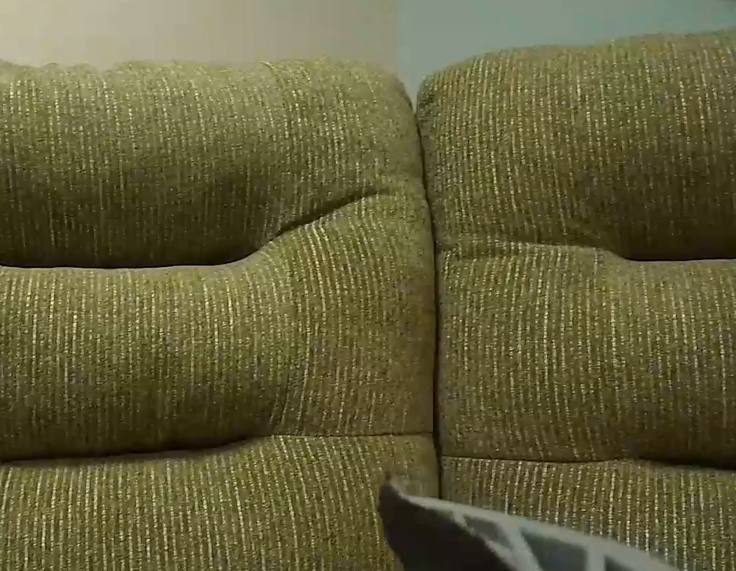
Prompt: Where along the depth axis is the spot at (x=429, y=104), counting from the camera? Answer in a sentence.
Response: The depth is 866 mm.

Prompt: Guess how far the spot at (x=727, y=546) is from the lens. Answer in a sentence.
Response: The depth is 593 mm.

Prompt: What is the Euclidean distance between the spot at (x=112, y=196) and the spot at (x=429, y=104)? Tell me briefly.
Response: Around 406 mm, point to point.

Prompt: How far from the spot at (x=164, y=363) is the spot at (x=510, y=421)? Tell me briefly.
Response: About 336 mm.

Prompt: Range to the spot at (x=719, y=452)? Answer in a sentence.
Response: It's 653 mm away.

